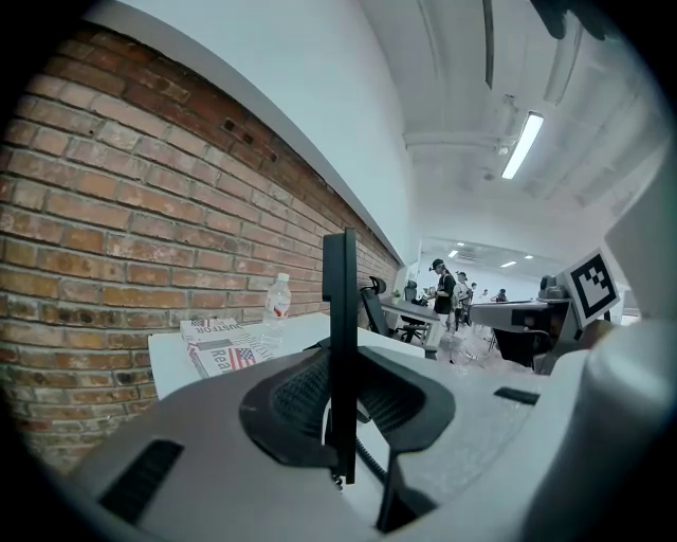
Q1. Find the distance between pixel [258, 233] and the camera. Answer in cm. Roughly is fine. Digits only.
A1. 53

Q2. Check if pixel [297, 167] is closer to camera than pixel [237, 145].
A2. nope

Q3. Is pixel [233, 265] more in the foreground than pixel [293, 245]?
A3. yep

